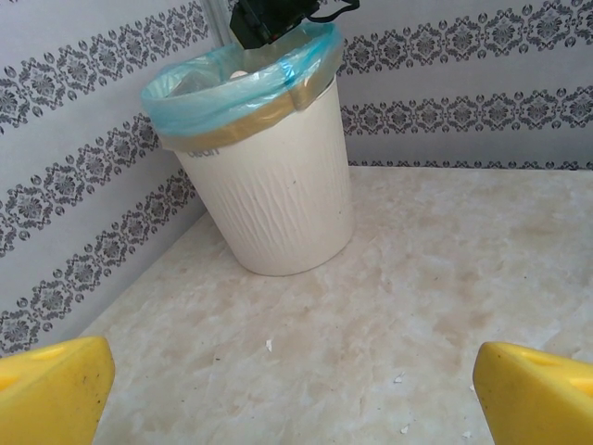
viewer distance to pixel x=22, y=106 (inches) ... 19.8
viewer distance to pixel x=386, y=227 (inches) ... 23.3
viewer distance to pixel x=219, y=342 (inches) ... 19.5
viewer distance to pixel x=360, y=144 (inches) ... 32.3
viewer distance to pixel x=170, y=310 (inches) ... 22.5
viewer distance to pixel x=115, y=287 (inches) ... 25.4
